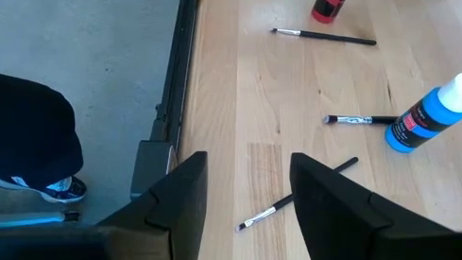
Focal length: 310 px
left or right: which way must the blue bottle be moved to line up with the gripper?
Left.
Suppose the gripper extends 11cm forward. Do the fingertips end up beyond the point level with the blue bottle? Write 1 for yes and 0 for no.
0
